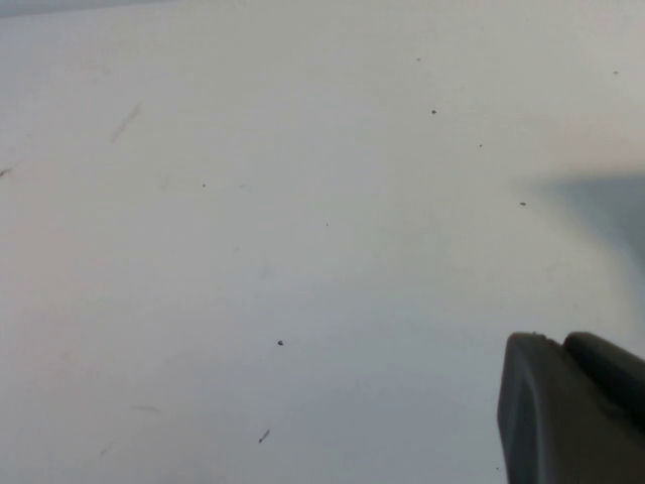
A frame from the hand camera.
Quick one: depth of point <63, 260>, in centimetres? Just the number. 33.1
Estimate depth: point <115, 439>. (Unit: centimetres) Just the number. 25.6
Point <56, 356> nearer to the lens than point <321, 82>? Answer yes or no. yes
Measure point <63, 260> to point <321, 82>, straight line. (Unit: centimetres) Just the number. 21.0
camera to point <283, 218> distance pls
(Unit: centimetres) Just the number. 33.4
depth of point <474, 104>
(Unit: centimetres) Just the number. 38.0
Find the distance between point <207, 150> and the camera. (Unit: centimetres) Just the number. 38.2
